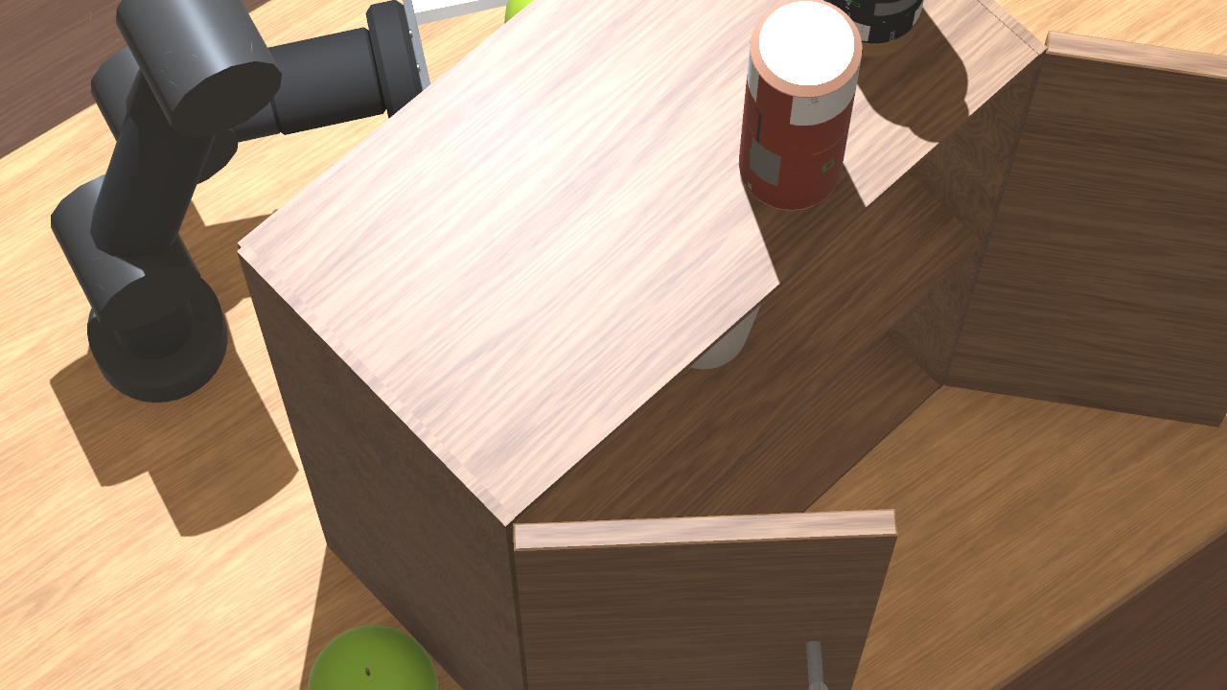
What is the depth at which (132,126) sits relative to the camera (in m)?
1.645

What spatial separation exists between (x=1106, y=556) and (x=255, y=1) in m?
1.238

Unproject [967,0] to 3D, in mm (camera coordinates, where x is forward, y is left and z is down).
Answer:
(1468, -187, -182)

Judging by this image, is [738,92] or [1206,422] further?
[1206,422]

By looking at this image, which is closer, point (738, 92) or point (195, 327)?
point (738, 92)

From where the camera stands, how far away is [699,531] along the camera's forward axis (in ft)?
4.451

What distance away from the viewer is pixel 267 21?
6.599ft

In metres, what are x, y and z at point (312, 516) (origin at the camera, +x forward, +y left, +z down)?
(1.869, 0.202, 0.115)

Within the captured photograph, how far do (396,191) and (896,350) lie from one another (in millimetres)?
577

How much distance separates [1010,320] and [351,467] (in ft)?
1.509

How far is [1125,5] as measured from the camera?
2.017 meters

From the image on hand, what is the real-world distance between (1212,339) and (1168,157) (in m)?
0.249

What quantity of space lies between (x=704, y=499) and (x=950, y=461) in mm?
171

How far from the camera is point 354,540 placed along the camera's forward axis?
1.754 metres

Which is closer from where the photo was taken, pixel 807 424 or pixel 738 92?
pixel 738 92

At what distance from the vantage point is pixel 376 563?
1.747 metres

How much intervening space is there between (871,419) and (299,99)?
0.445 metres

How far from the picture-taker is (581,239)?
55.74 inches

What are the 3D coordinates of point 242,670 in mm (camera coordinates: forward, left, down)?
(1828, 245, 215)

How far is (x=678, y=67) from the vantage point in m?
1.453

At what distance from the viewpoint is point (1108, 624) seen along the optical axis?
99.33 inches
